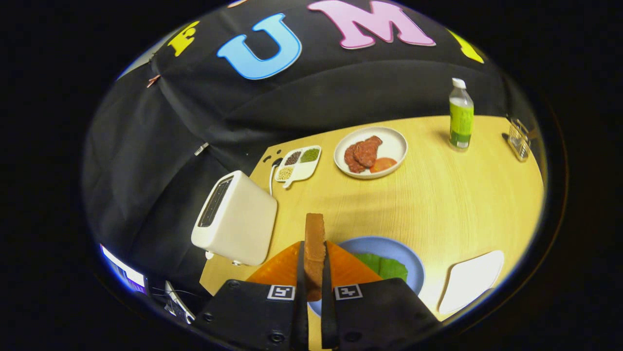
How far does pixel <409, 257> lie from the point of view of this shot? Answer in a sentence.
The distance between the lens and pixel <409, 257> is 19.0 centimetres.

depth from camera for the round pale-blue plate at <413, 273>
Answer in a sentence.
Along the camera's viewing axis, the round pale-blue plate at <413, 273> is 16.9 centimetres out.

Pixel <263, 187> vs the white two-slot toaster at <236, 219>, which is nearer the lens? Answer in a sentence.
Between pixel <263, 187> and the white two-slot toaster at <236, 219>, the lens is nearest to the white two-slot toaster at <236, 219>.

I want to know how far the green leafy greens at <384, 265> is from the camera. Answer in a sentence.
The z-distance from the camera to the green leafy greens at <384, 265> is 19.7 centimetres.

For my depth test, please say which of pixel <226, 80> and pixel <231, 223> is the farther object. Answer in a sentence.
Between pixel <231, 223> and pixel <226, 80>, the one that lies farther from the camera is pixel <226, 80>.

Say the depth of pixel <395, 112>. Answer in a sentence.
Pixel <395, 112> lies at roughly 47.7 centimetres from the camera.

